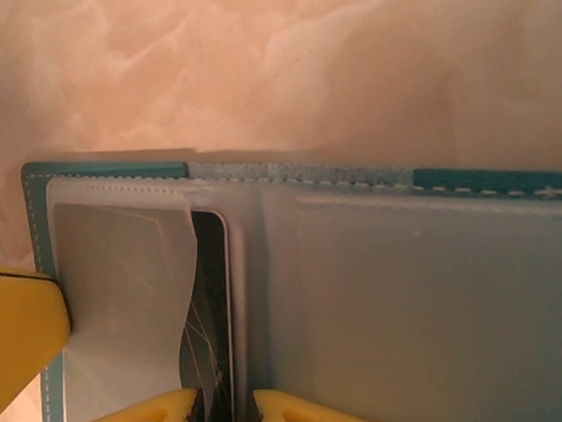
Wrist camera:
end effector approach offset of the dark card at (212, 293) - 0.7 centimetres
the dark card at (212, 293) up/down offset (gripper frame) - Up 2.2 centimetres
